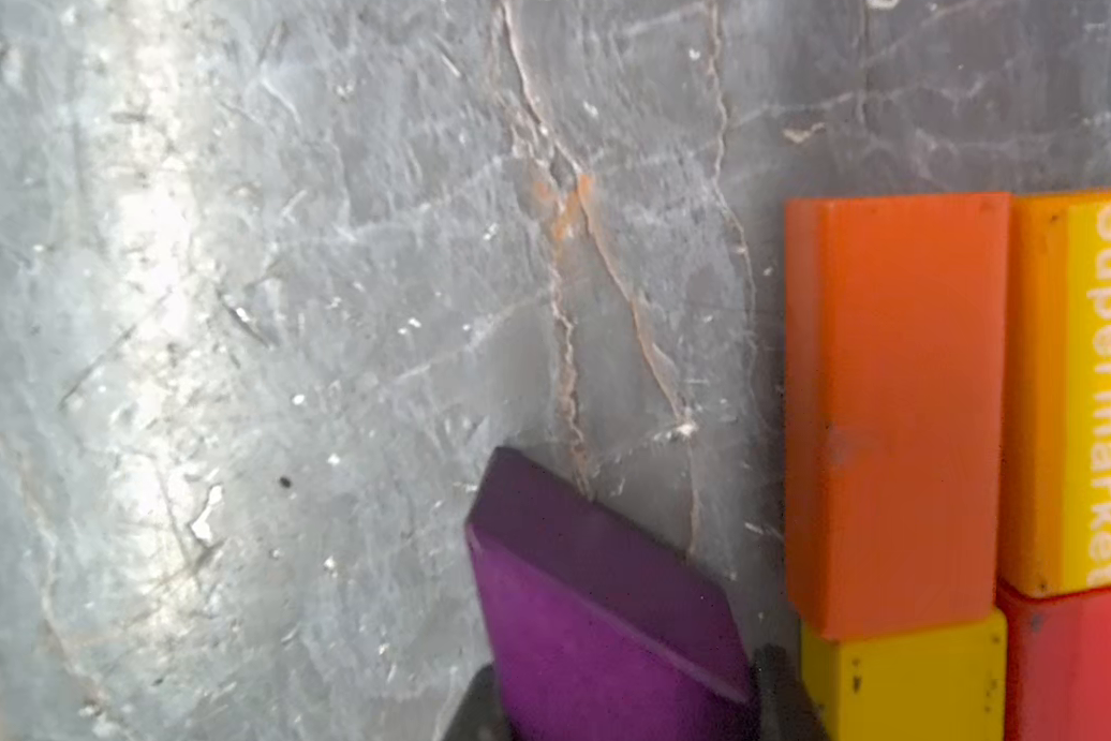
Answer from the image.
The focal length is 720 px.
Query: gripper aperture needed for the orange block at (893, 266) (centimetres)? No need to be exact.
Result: approximately 3cm
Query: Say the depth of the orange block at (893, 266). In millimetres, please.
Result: approximately 99mm
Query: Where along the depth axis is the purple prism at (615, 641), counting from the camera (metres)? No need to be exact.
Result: approximately 0.08m
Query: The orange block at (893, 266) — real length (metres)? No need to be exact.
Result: approximately 0.06m
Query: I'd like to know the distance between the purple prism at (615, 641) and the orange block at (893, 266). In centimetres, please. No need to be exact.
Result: approximately 6cm
